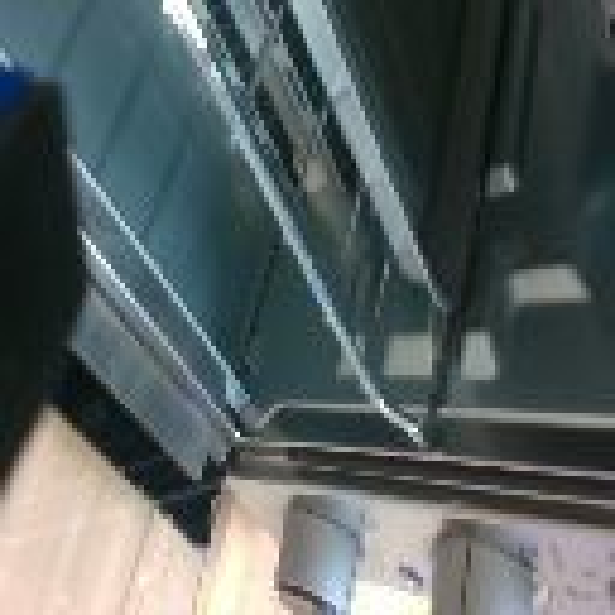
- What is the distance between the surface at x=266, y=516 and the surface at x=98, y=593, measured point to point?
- 6.7 cm.
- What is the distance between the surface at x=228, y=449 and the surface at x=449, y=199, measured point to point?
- 11.0 cm.
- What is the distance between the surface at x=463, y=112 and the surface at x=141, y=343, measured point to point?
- 13.5 cm.
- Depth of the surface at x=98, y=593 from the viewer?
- 20.9 cm.
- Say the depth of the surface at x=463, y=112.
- 22.7 cm.
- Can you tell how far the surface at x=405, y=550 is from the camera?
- 22.1 cm.
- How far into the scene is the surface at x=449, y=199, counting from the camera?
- 21.2 cm.
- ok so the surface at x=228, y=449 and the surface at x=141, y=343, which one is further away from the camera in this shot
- The surface at x=228, y=449.
